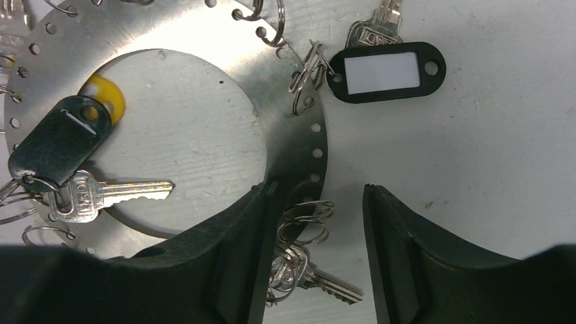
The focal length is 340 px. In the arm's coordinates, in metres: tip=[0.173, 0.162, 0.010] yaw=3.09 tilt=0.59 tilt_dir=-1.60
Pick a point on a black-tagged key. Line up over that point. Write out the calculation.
Black-tagged key: at (71, 130)
Spot straight below the gripper: (320, 185)
Offset right in the image: about -0.105 m
Offset up in the image: about 0.027 m
Image right, in the arm's axes = (cos(yaw), sin(yaw)) = (cos(3.09), sin(3.09)) = (-0.999, 0.052)
Image up, in the arm's axes = (-sin(yaw), cos(yaw)) = (-0.052, -0.999)
Move = offset right * image right + offset up * image up = -0.105 * (-0.999, 0.052) + 0.027 * (-0.052, -0.999) = (0.103, -0.032) m
Goal = tip + move = (0.173, 0.162) + (0.103, -0.032) = (0.276, 0.130) m
Distance to move = sqrt(0.103^2 + (-0.032)^2) = 0.108 m
Lined up before moving (within 0.02 m)? 0.108 >= 0.02, so no
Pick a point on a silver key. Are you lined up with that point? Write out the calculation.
Silver key: at (90, 195)
Spot straight below the gripper: (320, 185)
Offset right in the image: about -0.107 m
Offset up in the image: about -0.006 m
Image right, in the arm's axes = (cos(yaw), sin(yaw)) = (cos(3.09), sin(3.09)) = (-0.999, 0.052)
Image up, in the arm's axes = (-sin(yaw), cos(yaw)) = (-0.052, -0.999)
Move = offset right * image right + offset up * image up = -0.107 * (-0.999, 0.052) + (-0.006) * (-0.052, -0.999) = (0.107, 0.000) m
Goal = tip + move = (0.173, 0.162) + (0.107, 0.000) = (0.280, 0.162) m
Distance to move = sqrt(0.107^2 + 0.000^2) = 0.107 m
Lined up (within 0.02 m)? 0.107 >= 0.02, so no
